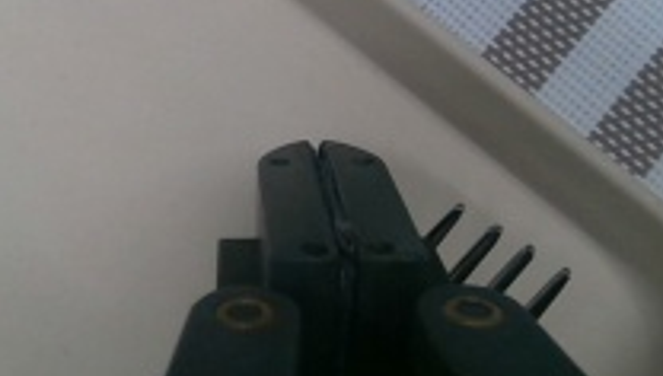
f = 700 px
Pick the farther one: the spot at pixel (x=313, y=288) or the fork @ (x=514, y=272). The fork @ (x=514, y=272).
Find the distance between the spot at pixel (x=358, y=291) and the camera. In inches, please. About 2.9 in.
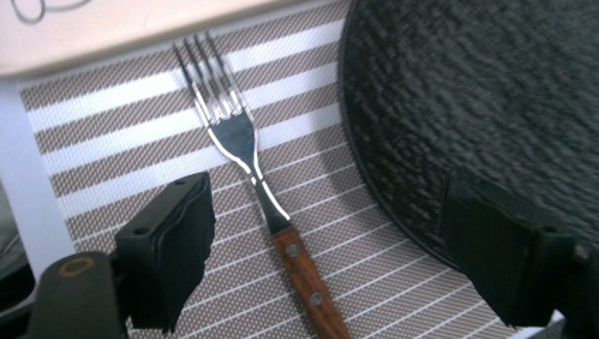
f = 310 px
Pick the farther one: the spot at pixel (x=503, y=82) or the spot at pixel (x=37, y=198). The spot at pixel (x=503, y=82).
Find the distance between the wooden-handled steel fork @ (x=264, y=205) and the camera. In inches, please. About 6.3 in.
